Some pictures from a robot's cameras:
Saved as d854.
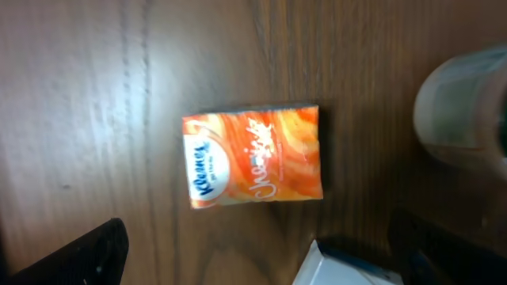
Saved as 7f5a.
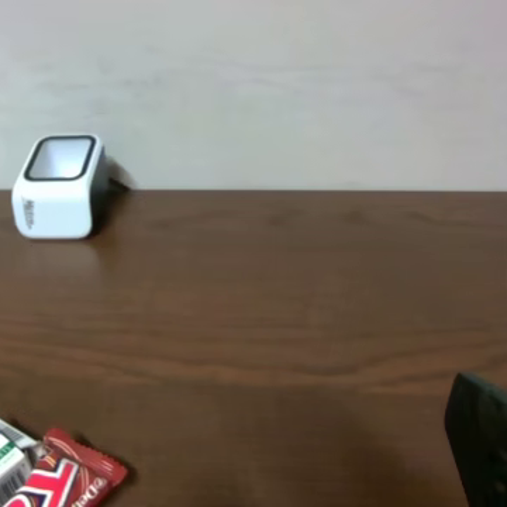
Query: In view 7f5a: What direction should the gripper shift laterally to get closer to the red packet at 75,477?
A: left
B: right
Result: A: left
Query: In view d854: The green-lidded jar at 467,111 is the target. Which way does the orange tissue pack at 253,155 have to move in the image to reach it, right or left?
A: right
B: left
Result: A: right
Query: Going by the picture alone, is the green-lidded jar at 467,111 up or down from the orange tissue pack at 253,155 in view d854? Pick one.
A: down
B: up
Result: B: up
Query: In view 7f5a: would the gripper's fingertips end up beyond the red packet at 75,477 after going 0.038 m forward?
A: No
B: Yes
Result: A: No
